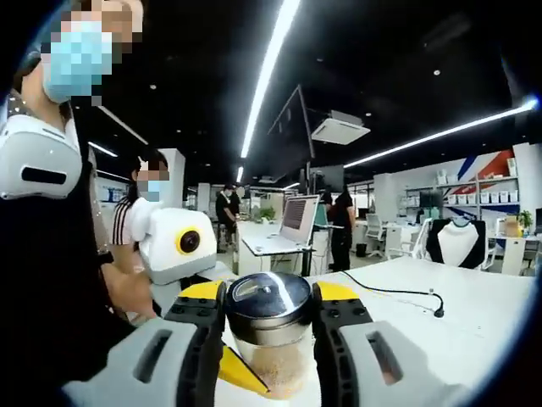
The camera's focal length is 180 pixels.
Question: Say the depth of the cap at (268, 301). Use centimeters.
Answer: 9.1 cm.

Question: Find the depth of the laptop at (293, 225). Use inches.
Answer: 37.5 in.

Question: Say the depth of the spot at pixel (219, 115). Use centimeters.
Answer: 312.4 cm.

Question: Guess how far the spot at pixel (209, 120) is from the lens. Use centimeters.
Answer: 332.1 cm.

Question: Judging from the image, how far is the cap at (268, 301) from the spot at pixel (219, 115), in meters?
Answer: 3.641 m.

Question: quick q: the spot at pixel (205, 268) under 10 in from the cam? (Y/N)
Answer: Y.

